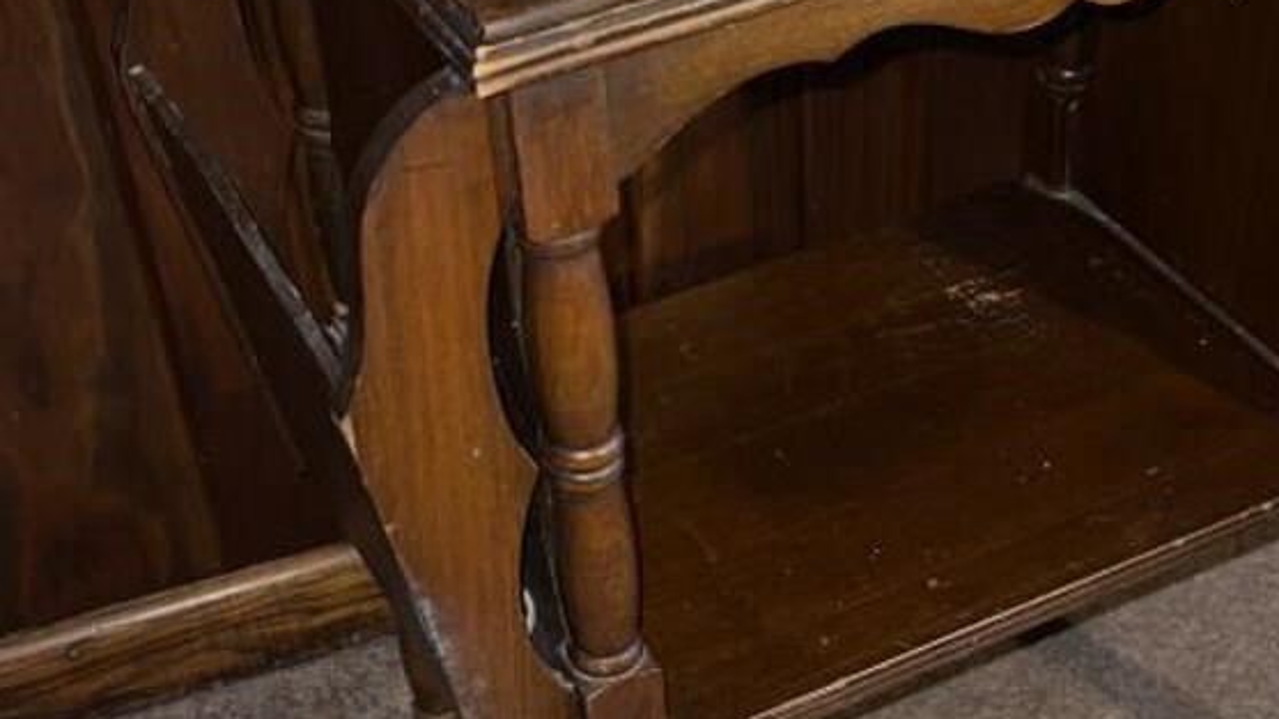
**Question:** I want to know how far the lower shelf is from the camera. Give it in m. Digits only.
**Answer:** 1.81

